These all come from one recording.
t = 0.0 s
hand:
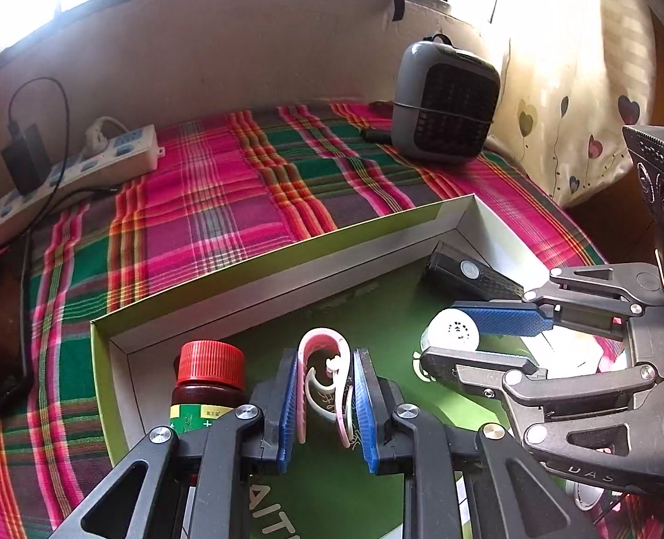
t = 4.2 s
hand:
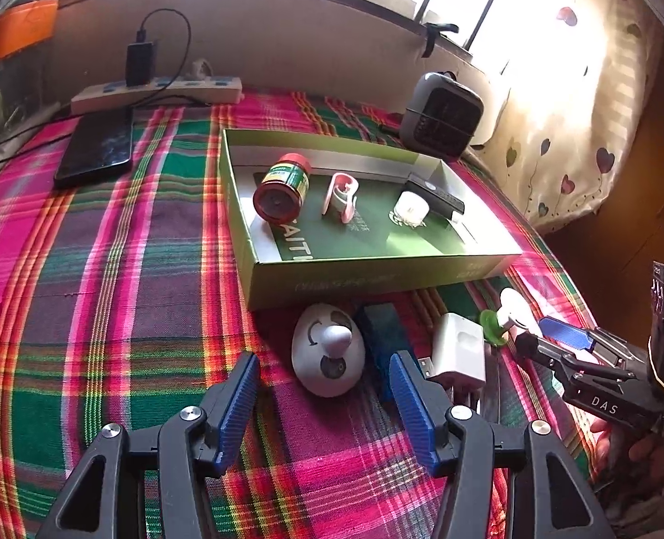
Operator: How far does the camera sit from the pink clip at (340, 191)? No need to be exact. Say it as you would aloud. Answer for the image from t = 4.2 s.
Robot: twenty-one centimetres
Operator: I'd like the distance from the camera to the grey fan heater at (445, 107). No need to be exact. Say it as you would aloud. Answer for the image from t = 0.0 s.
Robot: twenty-three centimetres
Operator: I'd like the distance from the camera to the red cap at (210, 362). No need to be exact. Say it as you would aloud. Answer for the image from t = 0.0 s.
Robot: ten centimetres
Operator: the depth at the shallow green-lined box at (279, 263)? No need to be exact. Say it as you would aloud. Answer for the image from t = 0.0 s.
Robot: thirteen centimetres
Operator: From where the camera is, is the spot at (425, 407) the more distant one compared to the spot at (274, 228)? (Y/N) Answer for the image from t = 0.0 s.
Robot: N
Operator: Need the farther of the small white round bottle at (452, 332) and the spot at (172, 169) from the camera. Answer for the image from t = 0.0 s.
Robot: the spot at (172, 169)
